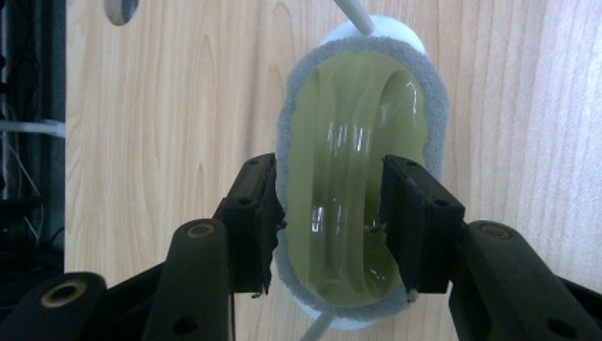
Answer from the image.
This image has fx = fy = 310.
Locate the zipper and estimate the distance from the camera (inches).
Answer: not in view
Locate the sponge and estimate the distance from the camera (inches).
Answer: (x=355, y=176), 4 inches
